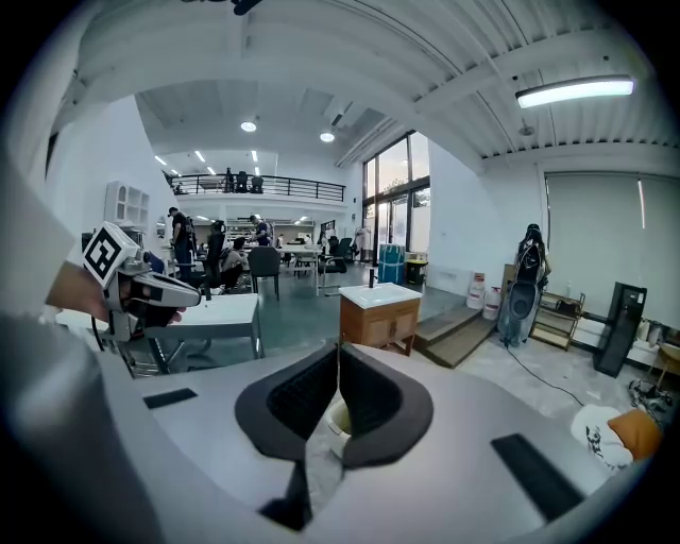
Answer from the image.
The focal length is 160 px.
Estimate the depth separation of the surface at (371, 253) relative to the surface at (376, 274). I need it in m. 1.21 meters
How far is the surface at (378, 276) from me, looking through this camera in m? 3.83 meters
Out of the surface at (330, 310) and the surface at (299, 336), which one is the farther away? the surface at (330, 310)
In this picture, how far from the camera is the surface at (227, 360) in m? 0.83 meters
